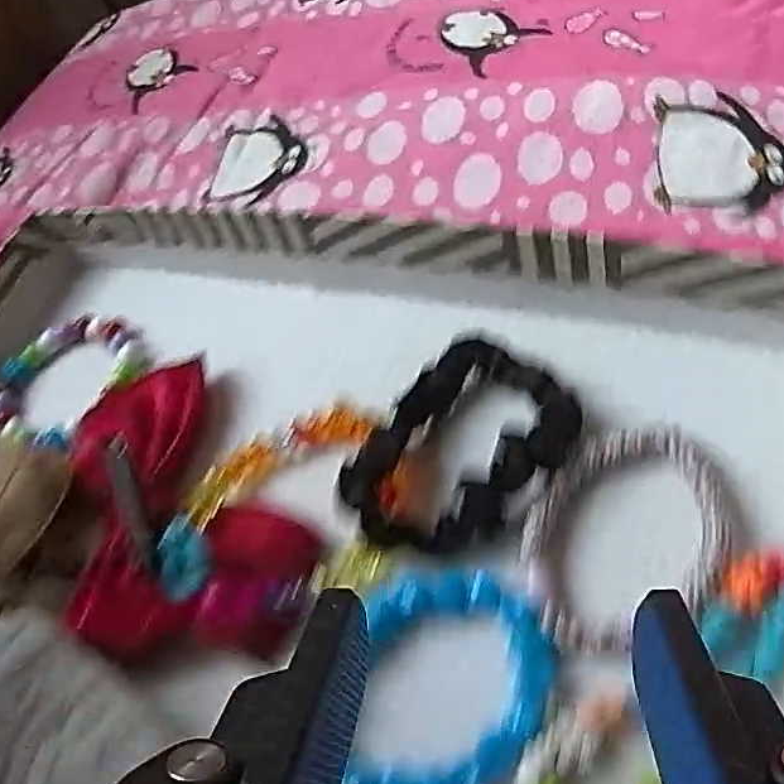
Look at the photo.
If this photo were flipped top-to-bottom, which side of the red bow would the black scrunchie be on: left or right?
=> right
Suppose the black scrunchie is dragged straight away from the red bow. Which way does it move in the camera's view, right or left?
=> right
